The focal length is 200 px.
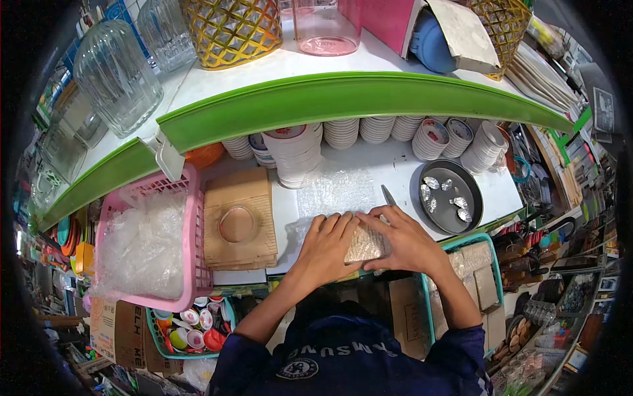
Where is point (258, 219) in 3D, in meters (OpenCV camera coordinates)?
(-0.129, 0.047, 0.397)

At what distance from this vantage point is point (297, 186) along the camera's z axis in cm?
47.5

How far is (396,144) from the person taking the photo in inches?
21.61

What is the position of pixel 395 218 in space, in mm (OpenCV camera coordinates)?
(124, 37, 321)

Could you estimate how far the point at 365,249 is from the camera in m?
0.352

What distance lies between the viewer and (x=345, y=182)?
1.612ft

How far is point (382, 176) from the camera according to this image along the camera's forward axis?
1.657 feet

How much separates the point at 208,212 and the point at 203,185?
0.311ft

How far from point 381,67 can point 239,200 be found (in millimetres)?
380

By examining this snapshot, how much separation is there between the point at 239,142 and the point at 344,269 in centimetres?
36.8

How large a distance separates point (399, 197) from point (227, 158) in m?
0.460

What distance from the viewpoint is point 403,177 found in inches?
20.00

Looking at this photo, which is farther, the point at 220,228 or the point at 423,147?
the point at 423,147

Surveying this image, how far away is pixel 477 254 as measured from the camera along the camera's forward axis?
47.1 cm

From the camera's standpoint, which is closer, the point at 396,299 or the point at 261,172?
the point at 261,172

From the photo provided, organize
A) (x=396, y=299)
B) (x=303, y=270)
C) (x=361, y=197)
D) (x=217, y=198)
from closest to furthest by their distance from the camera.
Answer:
(x=303, y=270) < (x=217, y=198) < (x=361, y=197) < (x=396, y=299)

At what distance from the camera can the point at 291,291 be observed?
0.301 meters

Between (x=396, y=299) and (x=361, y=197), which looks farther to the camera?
(x=396, y=299)

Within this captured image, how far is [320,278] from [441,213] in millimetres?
360

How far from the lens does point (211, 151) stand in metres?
0.431

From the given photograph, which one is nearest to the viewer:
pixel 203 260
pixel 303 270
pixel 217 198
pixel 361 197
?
pixel 303 270

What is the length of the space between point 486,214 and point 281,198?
0.601 m

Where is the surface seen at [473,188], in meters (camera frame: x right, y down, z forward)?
(0.466, -0.023, 0.490)
